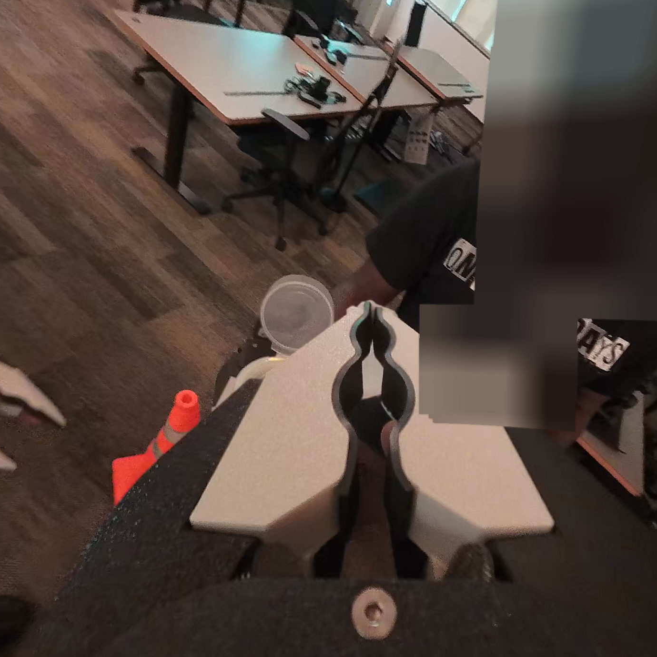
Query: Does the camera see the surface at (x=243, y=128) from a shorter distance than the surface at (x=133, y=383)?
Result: nope
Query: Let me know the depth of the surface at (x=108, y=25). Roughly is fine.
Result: 3.2 m
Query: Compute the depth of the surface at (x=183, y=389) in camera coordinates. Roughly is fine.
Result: 1.7 m
